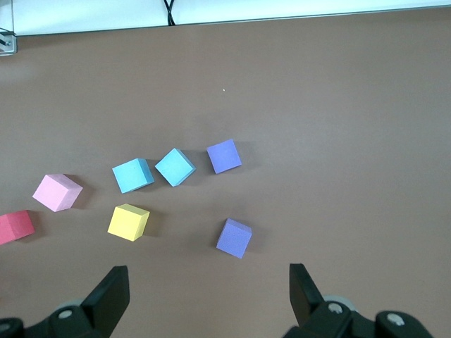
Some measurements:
Would moving the gripper 20 centimetres in its pointing direction leave it still before the purple cube seen at 233,237?
yes
Left or right: which way must the jaws travel to line up with the purple cube seen at 233,237?
right
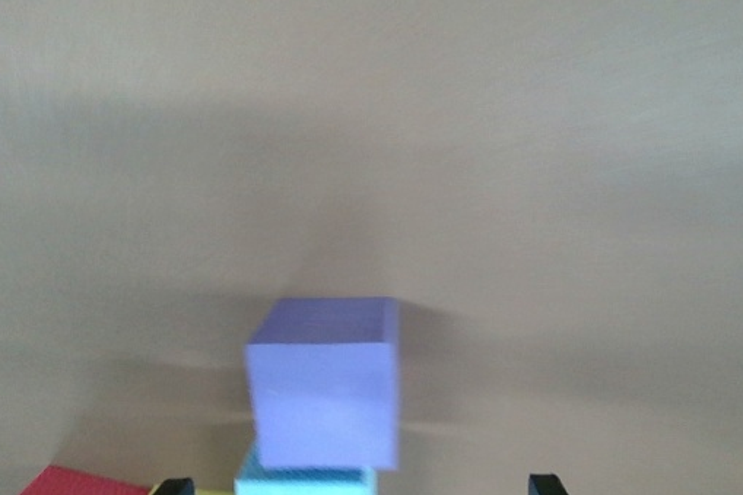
Would moving the gripper 4 centimetres in its pointing direction leave it still before the purple block seen at 326,383?
yes
Left or right: which way must the jaws travel to line up with the purple block seen at 326,383?
left
